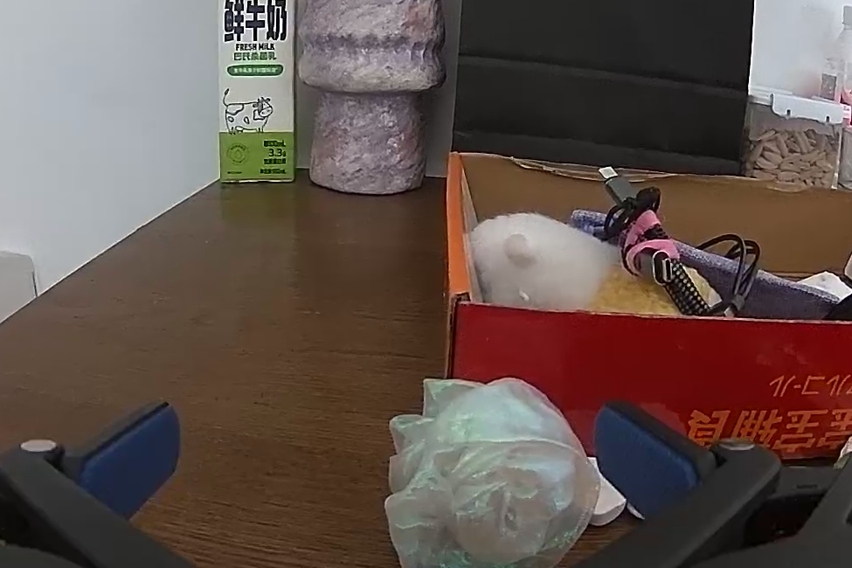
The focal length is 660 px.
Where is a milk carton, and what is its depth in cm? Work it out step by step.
Position in the image: (259, 72)
Endpoints: (219, 61), (295, 62)
Span in the image = sqrt((295 - 219)**2 + (62 - 61)**2) = 76 px
Actual span ~ 7.1 cm
Distance = focal length * actual span / span in the image = 660 * 7.1 / 76 = 61.7 cm
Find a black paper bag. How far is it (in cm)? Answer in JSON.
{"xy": [604, 10], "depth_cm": 50.3}
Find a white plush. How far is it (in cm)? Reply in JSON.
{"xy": [534, 255], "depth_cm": 27.6}
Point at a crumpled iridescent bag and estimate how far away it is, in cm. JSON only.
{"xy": [486, 495], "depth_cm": 16.1}
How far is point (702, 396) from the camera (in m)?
0.207
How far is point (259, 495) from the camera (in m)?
0.217
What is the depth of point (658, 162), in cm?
52.6
